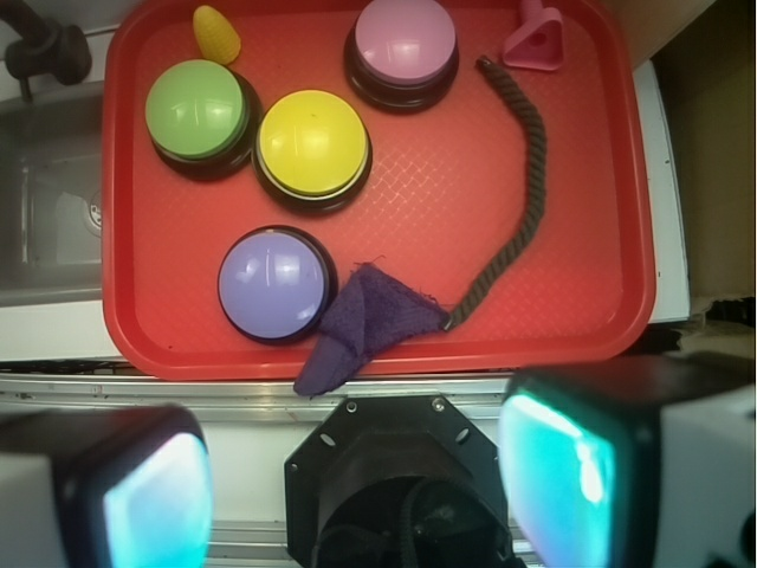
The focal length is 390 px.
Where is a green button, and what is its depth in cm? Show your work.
Location: (195, 103)
Endpoints: (195, 60), (195, 157)
Size in the image = 157 - 60 = 97 px
Physical size ≈ 6.8 cm
Distance from the camera = focal length * physical size / size in the image = 390 * 6.8 / 97 = 27.3 cm
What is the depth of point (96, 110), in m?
0.29
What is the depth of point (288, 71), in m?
0.29
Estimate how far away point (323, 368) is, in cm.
26.5
